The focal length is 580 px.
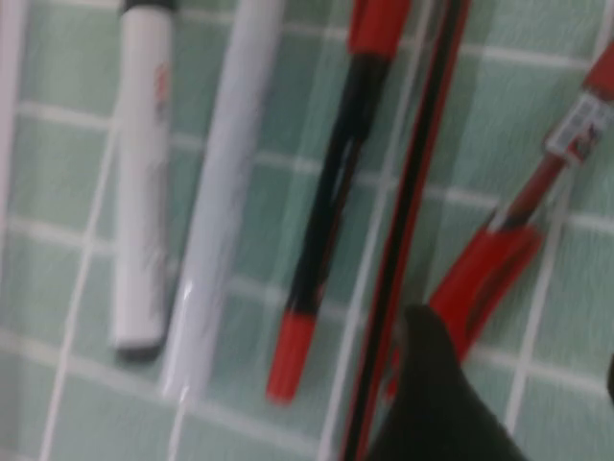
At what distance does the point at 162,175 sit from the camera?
0.185m

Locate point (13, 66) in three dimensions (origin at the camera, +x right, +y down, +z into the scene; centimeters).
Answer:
(-10.4, -6.2, 21.3)

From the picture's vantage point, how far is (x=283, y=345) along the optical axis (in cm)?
17.1

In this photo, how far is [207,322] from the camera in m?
0.179

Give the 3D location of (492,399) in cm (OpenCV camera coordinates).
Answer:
(5.4, 4.5, 16.3)

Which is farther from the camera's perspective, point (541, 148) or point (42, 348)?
point (42, 348)

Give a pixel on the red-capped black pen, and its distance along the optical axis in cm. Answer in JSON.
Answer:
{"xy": [326, 231], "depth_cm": 17.0}

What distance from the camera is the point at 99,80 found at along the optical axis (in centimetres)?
20.2

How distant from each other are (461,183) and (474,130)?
0.016 metres

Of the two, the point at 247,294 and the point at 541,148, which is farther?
the point at 247,294

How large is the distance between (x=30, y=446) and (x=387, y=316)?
13.9cm

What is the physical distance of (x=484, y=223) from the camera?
16.0 cm

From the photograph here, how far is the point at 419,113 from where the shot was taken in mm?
169

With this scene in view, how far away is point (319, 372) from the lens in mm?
177

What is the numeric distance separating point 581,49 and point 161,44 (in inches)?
4.83

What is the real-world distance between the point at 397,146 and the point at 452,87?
2.3 centimetres

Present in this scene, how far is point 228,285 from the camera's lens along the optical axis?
7.29 inches
